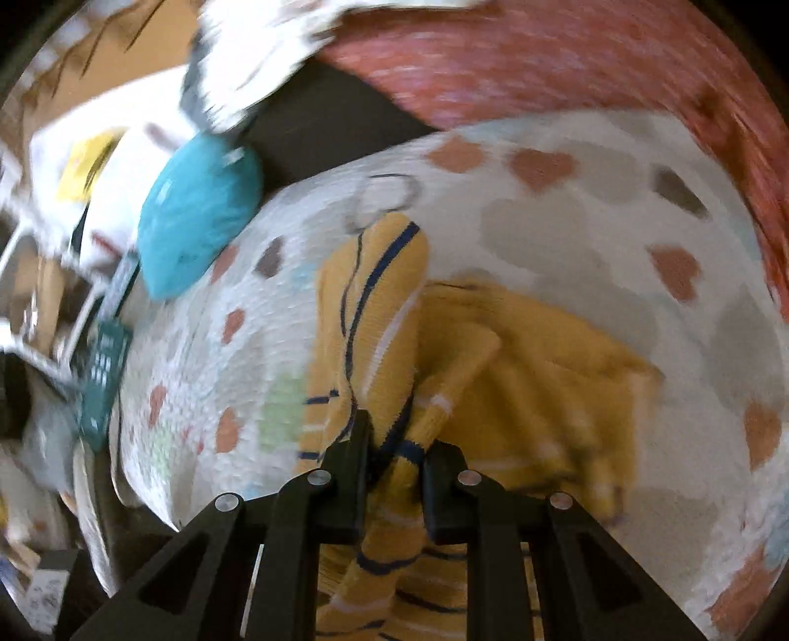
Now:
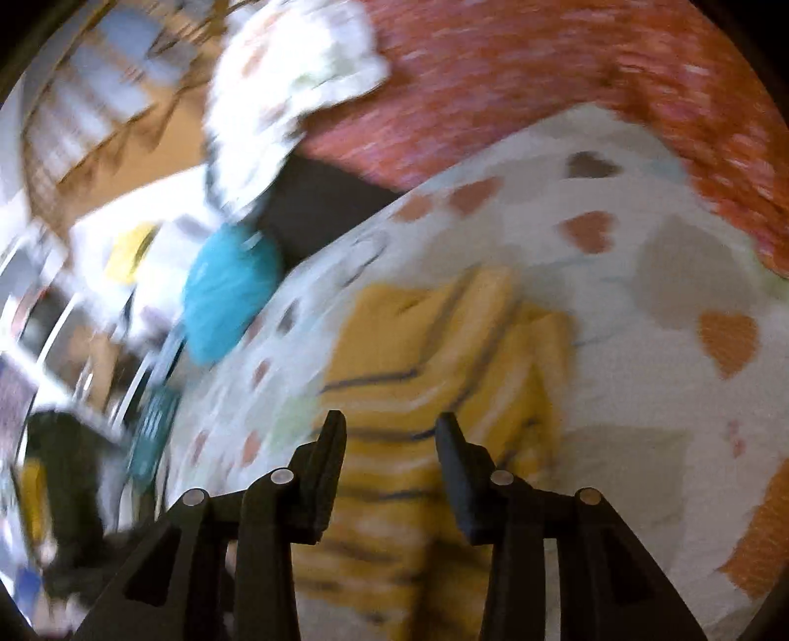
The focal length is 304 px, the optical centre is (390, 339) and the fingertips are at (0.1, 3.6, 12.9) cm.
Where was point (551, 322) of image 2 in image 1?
[638, 369]
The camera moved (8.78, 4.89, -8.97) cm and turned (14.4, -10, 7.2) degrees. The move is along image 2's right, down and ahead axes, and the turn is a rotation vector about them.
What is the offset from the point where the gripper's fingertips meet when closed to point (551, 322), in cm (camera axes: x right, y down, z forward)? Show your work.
In image 1: (638, 369)
Lens distortion: too large to triangulate
Estimated depth: about 20.4 cm
Right of the camera: about 12.0 cm
Down from the camera: about -1.3 cm
From the fingertips = (right, down, depth) - fingertips = (12.0, -1.3, 20.4) - (0.1, 3.6, 12.9) = (11.9, -4.9, 7.5) cm
If I closed now, would that point be between the fingertips? no
